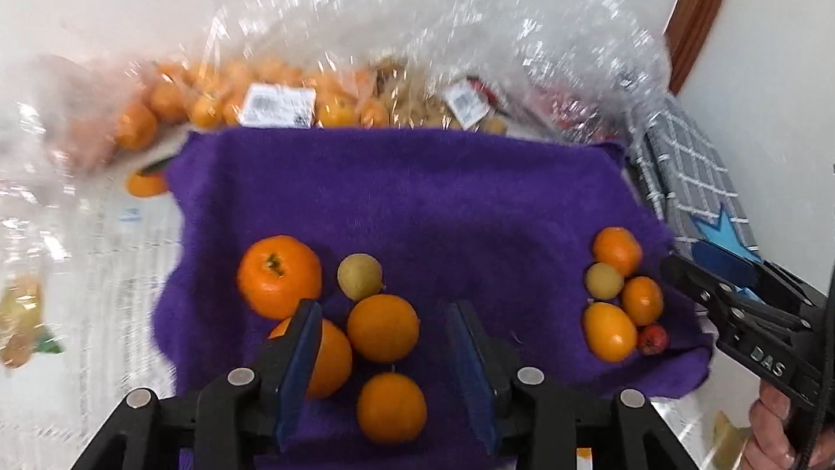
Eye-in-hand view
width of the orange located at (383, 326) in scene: 3 centimeters
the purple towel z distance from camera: 25 centimeters
